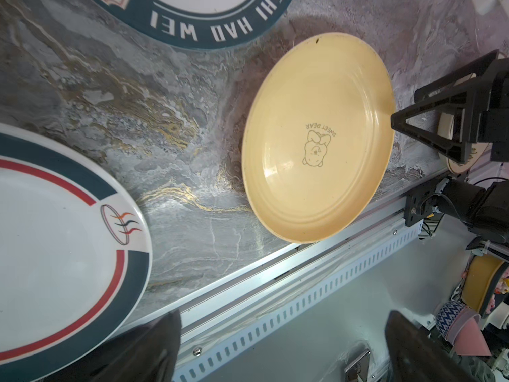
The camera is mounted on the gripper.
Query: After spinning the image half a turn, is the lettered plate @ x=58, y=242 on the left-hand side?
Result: No.
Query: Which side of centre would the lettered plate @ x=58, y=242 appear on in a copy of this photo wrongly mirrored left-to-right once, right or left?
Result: Right.
